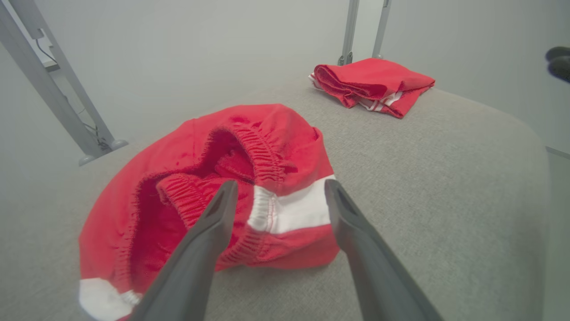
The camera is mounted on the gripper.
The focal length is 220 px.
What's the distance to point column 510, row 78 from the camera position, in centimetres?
65.5 centimetres
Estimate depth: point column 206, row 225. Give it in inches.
3.0 inches
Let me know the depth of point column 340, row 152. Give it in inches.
10.5 inches
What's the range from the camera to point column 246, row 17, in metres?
0.617 metres
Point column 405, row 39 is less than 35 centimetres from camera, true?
no
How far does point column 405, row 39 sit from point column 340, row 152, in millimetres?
856 millimetres
